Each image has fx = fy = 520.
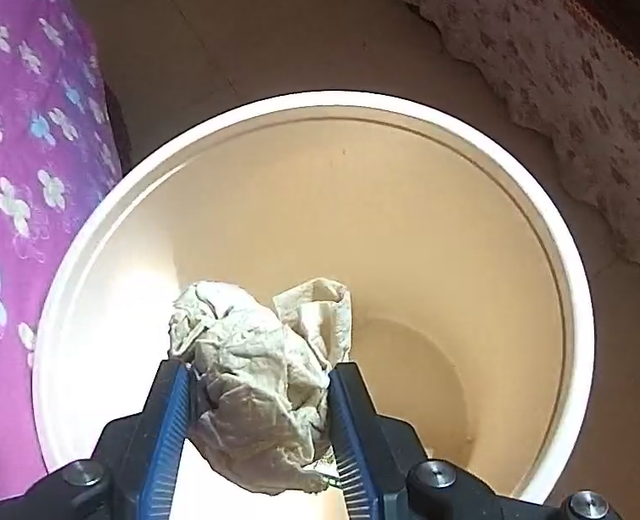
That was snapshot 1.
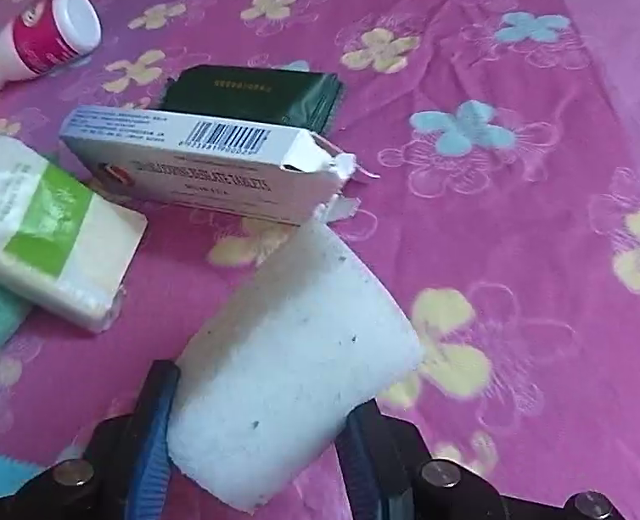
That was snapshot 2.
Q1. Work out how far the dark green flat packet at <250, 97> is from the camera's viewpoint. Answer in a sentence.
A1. The camera sees the dark green flat packet at <250, 97> at a depth of 8.4 inches.

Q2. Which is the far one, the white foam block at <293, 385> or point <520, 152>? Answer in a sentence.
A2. Between the white foam block at <293, 385> and point <520, 152>, the greater distance from the camera belongs to point <520, 152>.

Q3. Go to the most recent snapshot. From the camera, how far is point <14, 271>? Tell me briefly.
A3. From the lens, point <14, 271> is about 6.4 inches away.

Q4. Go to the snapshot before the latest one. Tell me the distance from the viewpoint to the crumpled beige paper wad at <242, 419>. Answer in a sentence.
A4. In camera coordinates, the crumpled beige paper wad at <242, 419> has a depth of 4.3 inches.

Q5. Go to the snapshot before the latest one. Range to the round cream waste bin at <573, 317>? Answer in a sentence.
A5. The image puts the round cream waste bin at <573, 317> at a depth of 7.7 inches.

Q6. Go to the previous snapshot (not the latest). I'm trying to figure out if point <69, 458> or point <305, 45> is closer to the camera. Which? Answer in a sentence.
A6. Comparing point <69, 458> with point <305, 45>, the nearer to the camera is point <69, 458>.

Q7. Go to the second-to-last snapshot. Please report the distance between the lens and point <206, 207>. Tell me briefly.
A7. From the lens, point <206, 207> is about 12.3 inches away.

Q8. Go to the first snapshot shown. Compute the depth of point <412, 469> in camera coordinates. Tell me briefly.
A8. The scene depth at point <412, 469> is 3.2 inches.

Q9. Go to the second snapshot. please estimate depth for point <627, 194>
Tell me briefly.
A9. The z-distance from the camera to point <627, 194> is 6.9 inches.

